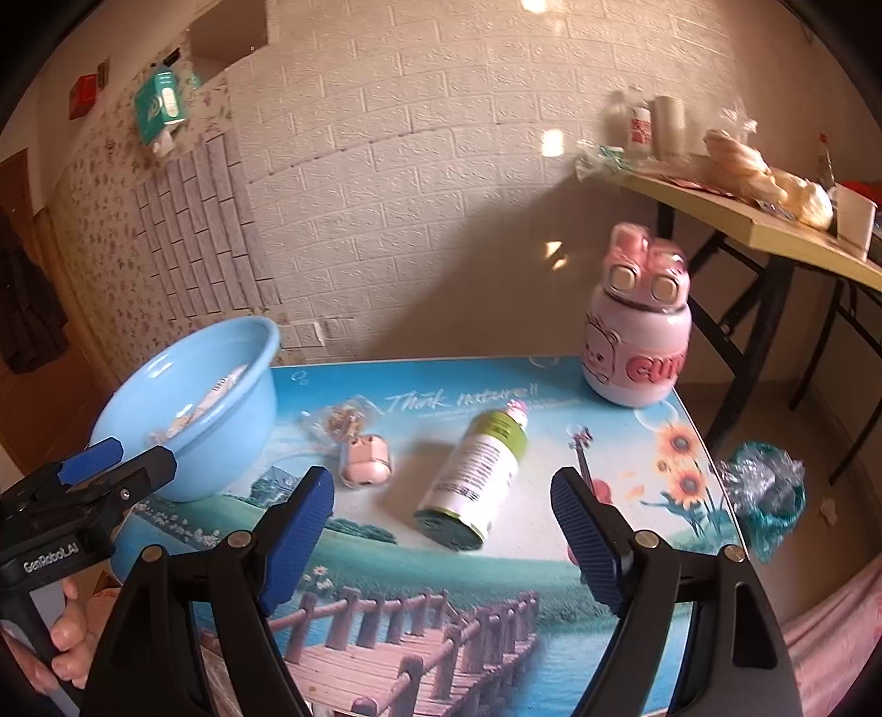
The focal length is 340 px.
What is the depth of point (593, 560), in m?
0.075
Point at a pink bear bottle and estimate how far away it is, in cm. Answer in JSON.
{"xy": [638, 322], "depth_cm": 24.1}
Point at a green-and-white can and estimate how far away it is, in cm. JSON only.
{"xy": [461, 506], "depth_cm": 18.4}
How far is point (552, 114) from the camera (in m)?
0.556
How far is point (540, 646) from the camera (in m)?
0.144
